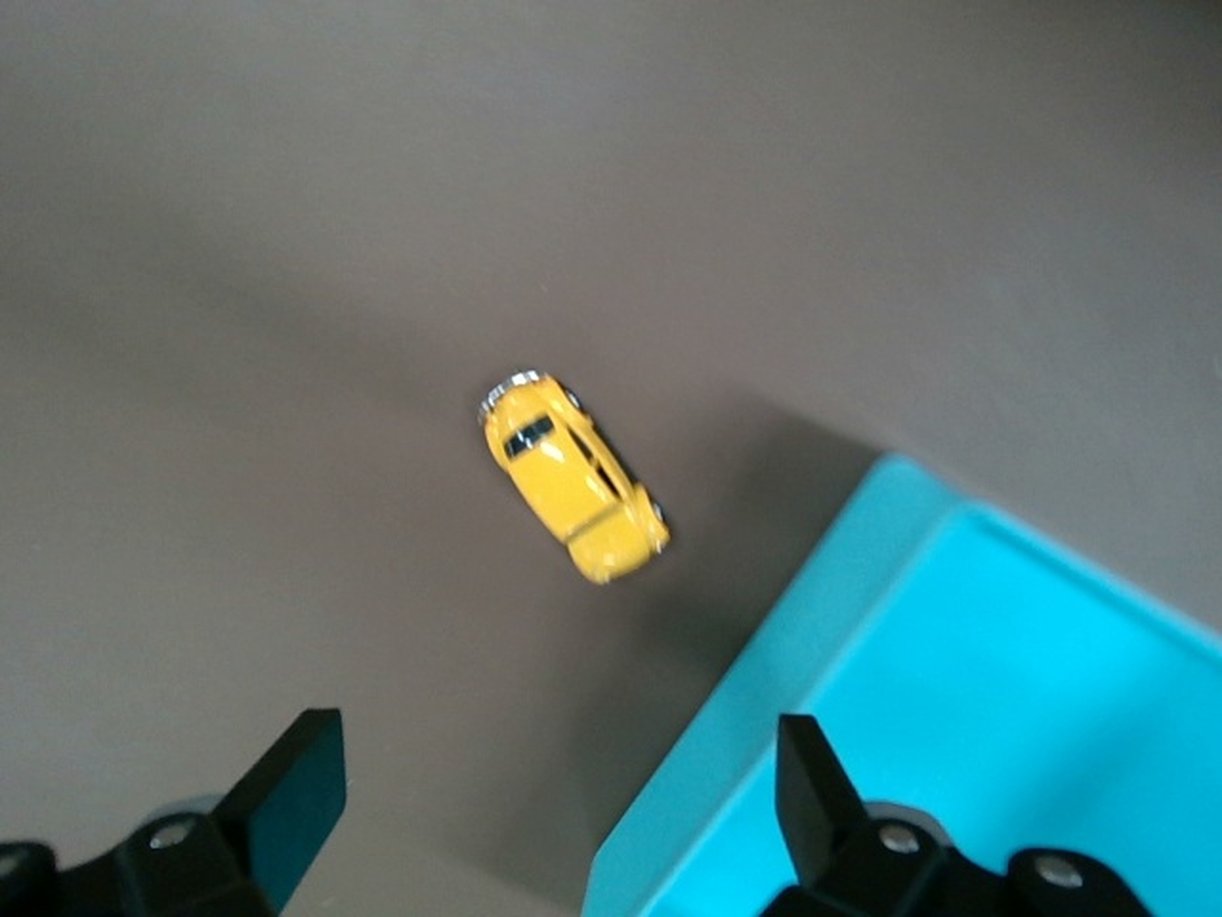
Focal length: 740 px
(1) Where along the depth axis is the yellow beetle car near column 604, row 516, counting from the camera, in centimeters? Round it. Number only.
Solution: 34
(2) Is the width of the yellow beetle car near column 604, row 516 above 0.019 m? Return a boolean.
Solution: True
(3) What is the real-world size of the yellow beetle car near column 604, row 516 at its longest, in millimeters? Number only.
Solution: 108
